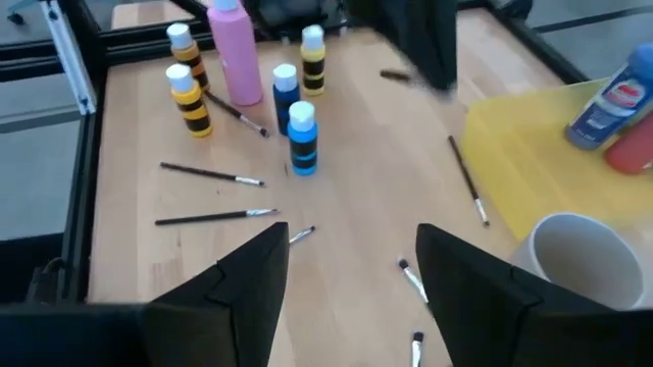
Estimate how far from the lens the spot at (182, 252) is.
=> approx. 36.7 cm
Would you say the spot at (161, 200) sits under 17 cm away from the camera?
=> no
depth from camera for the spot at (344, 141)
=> approx. 46.2 cm
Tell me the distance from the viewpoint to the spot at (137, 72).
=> approx. 53.7 cm
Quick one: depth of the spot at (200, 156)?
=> approx. 44.2 cm
